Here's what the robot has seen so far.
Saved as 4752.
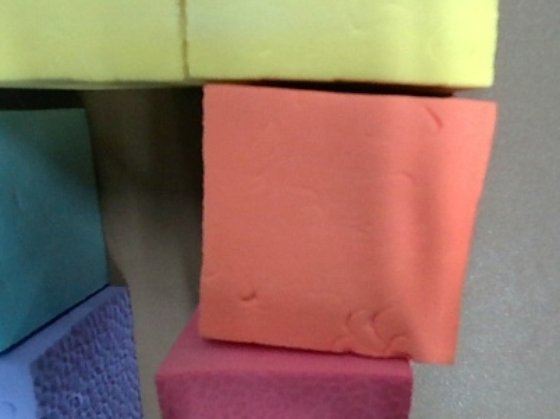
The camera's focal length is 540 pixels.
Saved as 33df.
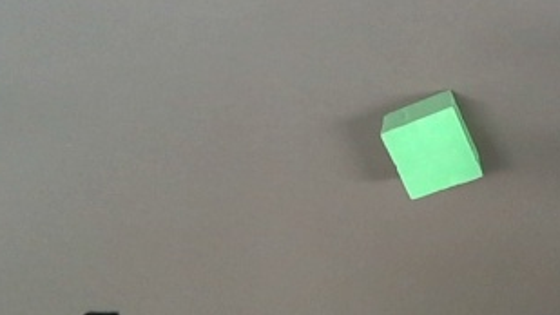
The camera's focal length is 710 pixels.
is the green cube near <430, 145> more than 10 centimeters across No
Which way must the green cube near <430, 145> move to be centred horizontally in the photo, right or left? Left
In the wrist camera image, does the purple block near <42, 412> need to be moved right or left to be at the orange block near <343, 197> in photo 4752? Right
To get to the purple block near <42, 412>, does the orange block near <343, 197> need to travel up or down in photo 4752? Down
